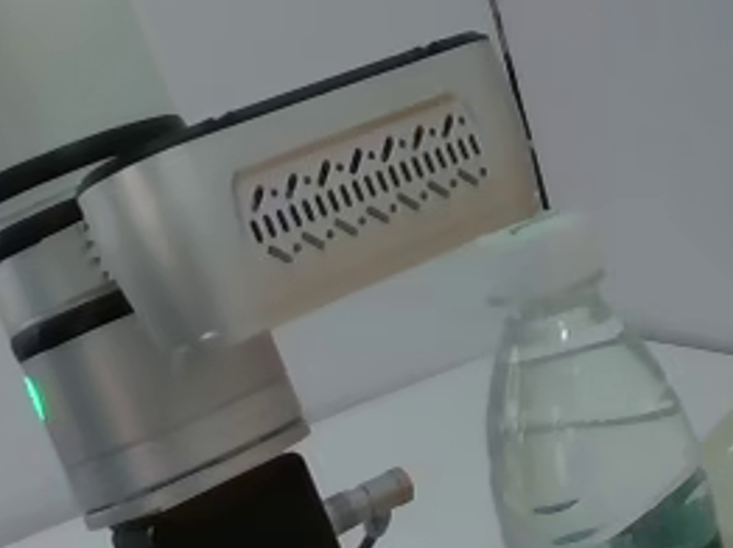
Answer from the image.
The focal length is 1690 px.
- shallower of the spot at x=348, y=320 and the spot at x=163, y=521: the spot at x=163, y=521
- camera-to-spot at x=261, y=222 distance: 0.378 m
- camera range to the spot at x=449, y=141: 0.400 m
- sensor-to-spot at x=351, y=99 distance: 0.387 m
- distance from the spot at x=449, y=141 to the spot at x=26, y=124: 0.100 m
